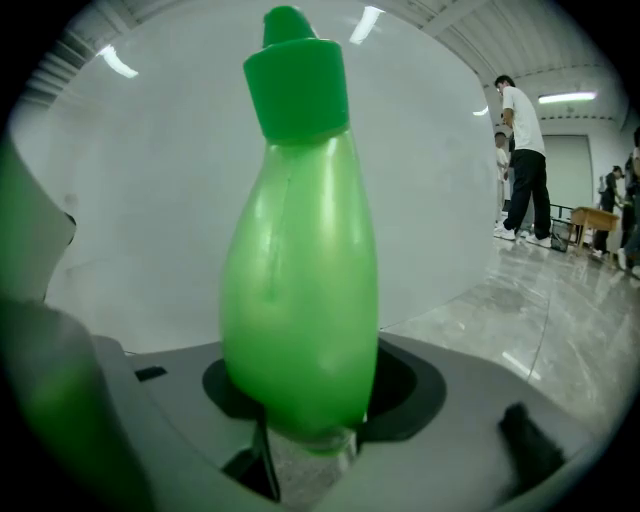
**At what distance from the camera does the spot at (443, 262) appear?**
221mm

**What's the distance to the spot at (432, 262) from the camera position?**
214mm

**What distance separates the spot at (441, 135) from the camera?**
213mm

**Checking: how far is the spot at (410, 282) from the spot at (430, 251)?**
63mm

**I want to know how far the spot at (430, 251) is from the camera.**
212mm

